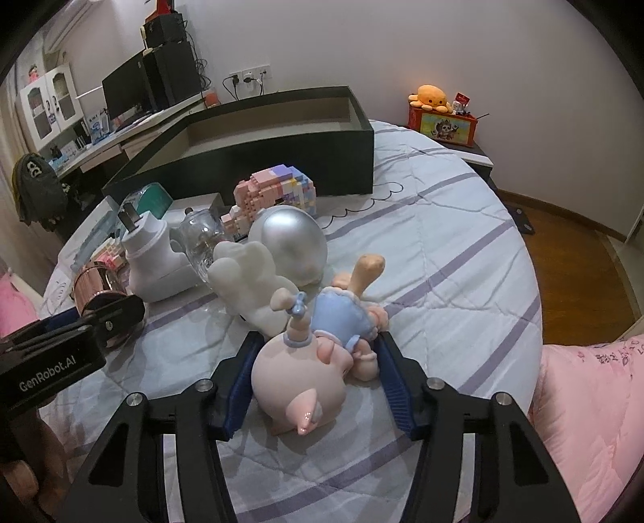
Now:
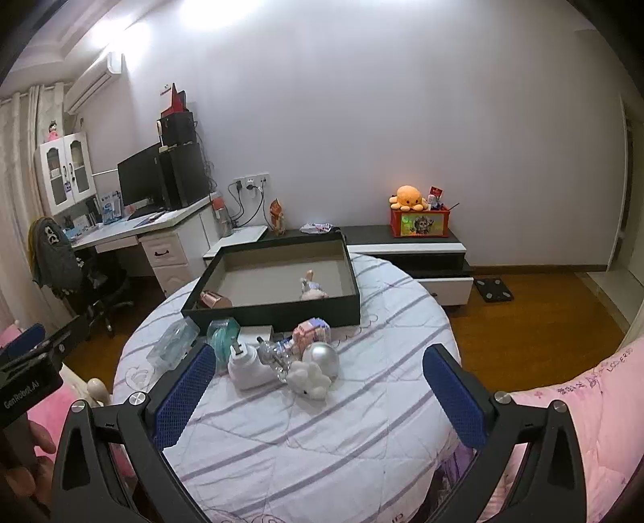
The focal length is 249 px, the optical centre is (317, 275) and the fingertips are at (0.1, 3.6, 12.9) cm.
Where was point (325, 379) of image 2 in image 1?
[285, 287]
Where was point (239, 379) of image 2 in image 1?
[136, 283]
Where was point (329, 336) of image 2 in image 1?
[313, 203]
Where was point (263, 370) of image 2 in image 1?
[172, 263]
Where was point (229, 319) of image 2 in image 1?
[151, 185]
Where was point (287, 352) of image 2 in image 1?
[222, 227]
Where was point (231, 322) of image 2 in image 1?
[152, 190]
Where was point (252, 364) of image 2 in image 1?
[154, 251]
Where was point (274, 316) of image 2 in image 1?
[229, 176]
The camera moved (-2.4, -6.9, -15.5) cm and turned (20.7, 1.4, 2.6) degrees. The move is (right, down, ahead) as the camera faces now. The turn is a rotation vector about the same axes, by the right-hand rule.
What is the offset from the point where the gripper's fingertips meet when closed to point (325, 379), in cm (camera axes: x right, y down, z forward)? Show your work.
Match in image 1: (285, 287)
Lens distortion: small
Without the rotation = (285, 287) rotated by (-20.7, -1.4, -2.6) degrees = (278, 385)
Parallax in x = 278 - 325 = -47 px
Pixels from centre = 278 - 317 = -39 px
Depth = (focal length * move right - pixels from centre * move ahead) / parallax = (249 * (-2.4) - (-39) * (-15.5)) / (-47) = (-597.6 - 604.5) / (-47) = -1202.1 / (-47) = 25.6 cm
Right of the camera ≈ 0.9 cm
Down from the camera ≈ 11.3 cm
From the fingertips = (right, down, depth) - fingertips = (0.9, 11.3, 25.6) - (0.1, 3.6, 12.9) = (0.8, 7.7, 12.7) cm
Is that point where the fingertips would close? no
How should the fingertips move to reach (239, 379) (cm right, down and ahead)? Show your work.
Match in image 1: (136, 283)
Lens distortion: too large to triangulate
Depth by eye ≈ 27.1 cm
Right of the camera ≈ -9.4 cm
Down from the camera ≈ 12.5 cm
From the fingertips = (right, down, depth) - fingertips = (-9.4, 12.5, 27.1) - (0.1, 3.6, 12.9) = (-9.5, 8.9, 14.2) cm
Is that point where the fingertips would close? no
